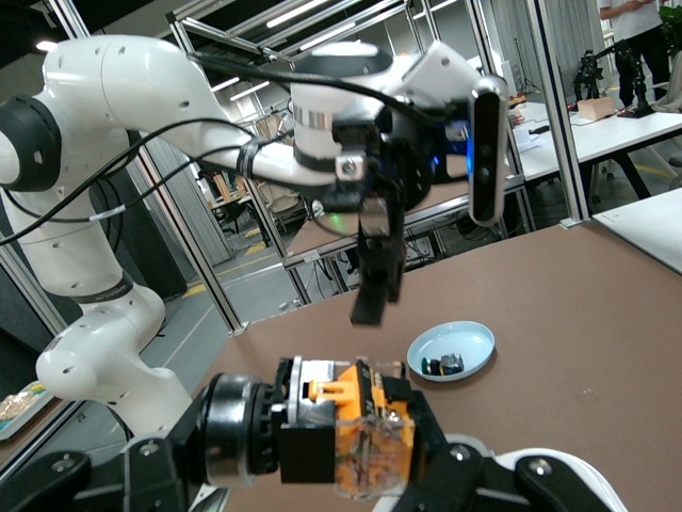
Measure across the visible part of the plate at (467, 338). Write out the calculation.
Actual size ~ 17.6 cm
Edges: (408, 351), (492, 351)
Size in pixels = 492 - 408 = 84 px
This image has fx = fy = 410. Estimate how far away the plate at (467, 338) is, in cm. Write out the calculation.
Depth = focal length * actual size / size in pixels = 410 * 17.6 / 84 = 85.9 cm
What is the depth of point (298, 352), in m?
1.127
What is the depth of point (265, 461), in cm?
12.3
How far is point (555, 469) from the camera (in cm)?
10.1
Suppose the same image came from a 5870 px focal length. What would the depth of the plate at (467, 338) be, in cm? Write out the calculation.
Depth = focal length * actual size / size in pixels = 5870 * 17.6 / 84 = 1229.9 cm
